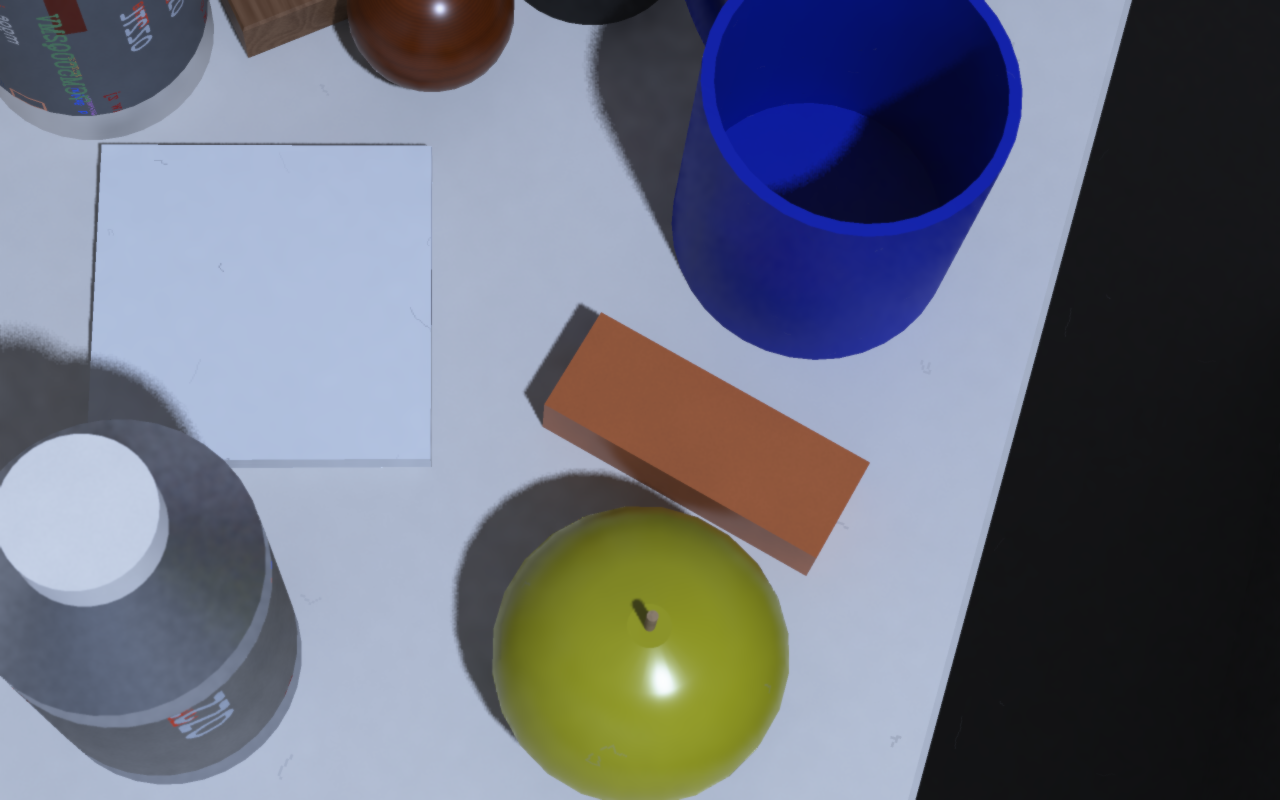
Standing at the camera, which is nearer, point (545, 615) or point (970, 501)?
point (545, 615)

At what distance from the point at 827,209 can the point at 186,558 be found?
0.219m

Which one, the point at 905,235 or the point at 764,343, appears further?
the point at 764,343

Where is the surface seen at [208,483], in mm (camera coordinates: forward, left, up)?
(461, 86, -17)

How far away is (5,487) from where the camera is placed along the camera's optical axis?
42.5 centimetres

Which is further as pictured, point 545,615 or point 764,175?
point 764,175

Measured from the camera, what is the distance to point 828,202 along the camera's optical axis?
59.7cm

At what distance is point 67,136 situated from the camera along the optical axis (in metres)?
0.593

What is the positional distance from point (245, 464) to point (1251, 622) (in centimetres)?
94.8

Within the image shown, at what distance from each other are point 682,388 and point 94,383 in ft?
0.475

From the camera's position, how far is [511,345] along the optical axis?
584mm

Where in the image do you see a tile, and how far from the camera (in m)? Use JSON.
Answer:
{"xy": [268, 300], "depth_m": 0.576}

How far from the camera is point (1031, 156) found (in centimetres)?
61.0

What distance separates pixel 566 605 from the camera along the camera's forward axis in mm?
505

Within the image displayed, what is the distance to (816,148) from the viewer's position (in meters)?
0.602

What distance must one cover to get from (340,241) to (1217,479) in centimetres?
97.0

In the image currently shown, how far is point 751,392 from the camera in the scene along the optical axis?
585mm

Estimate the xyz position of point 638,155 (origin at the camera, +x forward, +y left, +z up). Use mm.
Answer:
(602, 0, 64)
